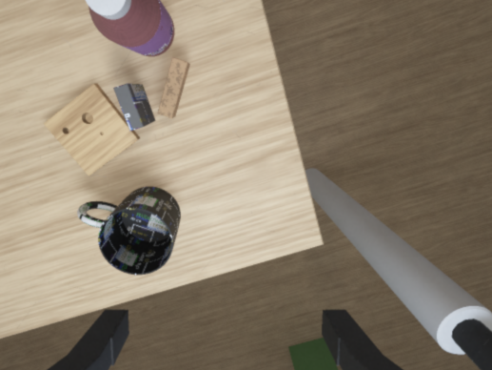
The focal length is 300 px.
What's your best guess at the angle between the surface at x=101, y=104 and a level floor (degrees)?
1 degree
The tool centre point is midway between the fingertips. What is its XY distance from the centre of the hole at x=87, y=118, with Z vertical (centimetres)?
17 cm
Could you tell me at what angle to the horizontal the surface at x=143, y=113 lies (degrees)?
89 degrees
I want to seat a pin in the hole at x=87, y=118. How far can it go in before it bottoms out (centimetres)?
1 cm
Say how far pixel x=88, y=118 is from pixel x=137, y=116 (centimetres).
10 cm
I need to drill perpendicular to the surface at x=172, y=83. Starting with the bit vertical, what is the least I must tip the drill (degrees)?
0 degrees
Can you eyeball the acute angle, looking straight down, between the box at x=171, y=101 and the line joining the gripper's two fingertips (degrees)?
72 degrees
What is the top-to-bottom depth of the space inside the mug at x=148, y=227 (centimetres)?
7 cm
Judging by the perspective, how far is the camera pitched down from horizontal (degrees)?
72 degrees
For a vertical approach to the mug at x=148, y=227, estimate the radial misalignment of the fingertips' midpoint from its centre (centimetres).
12 cm
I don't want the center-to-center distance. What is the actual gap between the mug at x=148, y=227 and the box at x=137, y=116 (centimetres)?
8 cm
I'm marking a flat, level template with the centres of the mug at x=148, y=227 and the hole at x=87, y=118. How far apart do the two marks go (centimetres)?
15 cm
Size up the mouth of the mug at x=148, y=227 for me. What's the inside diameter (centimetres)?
8 cm
